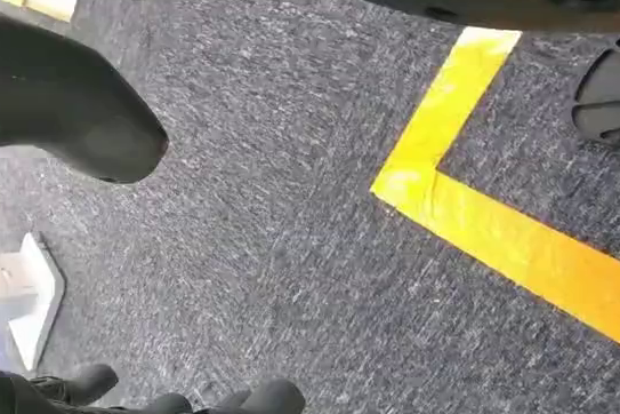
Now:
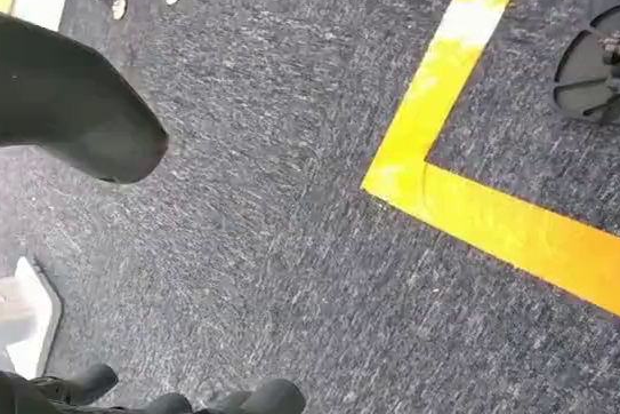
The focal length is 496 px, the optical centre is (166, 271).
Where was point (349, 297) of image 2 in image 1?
[350, 300]
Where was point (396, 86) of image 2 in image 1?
[414, 90]
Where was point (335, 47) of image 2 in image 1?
[354, 45]
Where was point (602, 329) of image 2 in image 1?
[598, 353]
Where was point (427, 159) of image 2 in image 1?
[438, 168]
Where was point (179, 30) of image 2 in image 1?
[198, 15]
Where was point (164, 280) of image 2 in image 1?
[168, 268]
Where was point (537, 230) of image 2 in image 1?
[543, 249]
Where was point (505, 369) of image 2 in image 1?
[498, 385]
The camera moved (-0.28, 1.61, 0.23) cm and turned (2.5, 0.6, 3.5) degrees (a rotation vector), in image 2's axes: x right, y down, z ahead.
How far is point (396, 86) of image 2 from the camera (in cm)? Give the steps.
Match in image 1: (414, 90)
Lens distortion: small
Without the rotation = (414, 90) rotated by (-2.5, -0.6, -3.5) degrees = (393, 101)
Shift in y = 101 - 86 = 15 px
Pixels from centre = 101 - 271 = -170 px
Depth = (focal length * move down - pixels from centre * move ahead) / shift = (496 * 1.61 - (-170) * 0.23) / 15 = (798.56 - (-39.1)) / 15 = 837.66 / 15 = 55.8 cm
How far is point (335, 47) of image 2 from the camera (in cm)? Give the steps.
Match in image 1: (354, 45)
Lens distortion: small
Without the rotation = (354, 45) rotated by (-2.5, -0.6, -3.5) degrees = (331, 61)
Shift in y = 61 - 47 = 14 px
Pixels from centre = 61 - 271 = -210 px
Depth = (focal length * move down - pixels from centre * move ahead) / shift = (496 * 1.61 - (-210) * 0.23) / 14 = (798.56 - (-48.3)) / 14 = 846.86 / 14 = 60.5 cm
